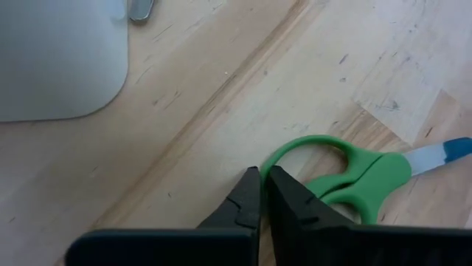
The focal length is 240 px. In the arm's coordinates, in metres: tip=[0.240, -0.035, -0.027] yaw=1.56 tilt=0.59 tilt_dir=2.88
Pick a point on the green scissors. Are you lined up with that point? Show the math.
Green scissors: at (379, 172)
Going straight down, the gripper lands at: (260, 177)
Error right in the picture: about 0.056 m
Error up in the picture: about 0.003 m
Picture right, in the arm's axes = (cos(yaw), sin(yaw)) = (cos(1.56), sin(1.56)) = (0.011, 1.000)
Picture up, in the arm's axes = (-sin(yaw), cos(yaw)) = (-1.000, 0.011)
Move = error right * picture right + error up * picture up = 0.056 * (0.011, 1.000) + 0.003 * (-1.000, 0.011) = (-0.002, 0.056) m
Target = tip + move = (0.240, -0.035) + (-0.002, 0.056) = (0.238, 0.021) m
Distance to move = sqrt((-0.002)^2 + 0.056^2) = 0.056 m
Lined up (within 0.02 m)? 0.056 >= 0.02, so no
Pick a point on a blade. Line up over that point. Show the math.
Blade: at (431, 156)
Going straight down, the gripper lands at: (260, 177)
Error right in the picture: about 0.089 m
Error up in the picture: about 0.011 m
Picture right, in the arm's axes = (cos(yaw), sin(yaw)) = (cos(1.56), sin(1.56)) = (0.011, 1.000)
Picture up, in the arm's axes = (-sin(yaw), cos(yaw)) = (-1.000, 0.011)
Move = error right * picture right + error up * picture up = 0.089 * (0.011, 1.000) + 0.011 * (-1.000, 0.011) = (-0.010, 0.089) m
Target = tip + move = (0.240, -0.035) + (-0.010, 0.089) = (0.230, 0.054) m
Distance to move = sqrt((-0.010)^2 + 0.089^2) = 0.090 m
Lined up already (within 0.02 m)? 0.090 >= 0.02, so no
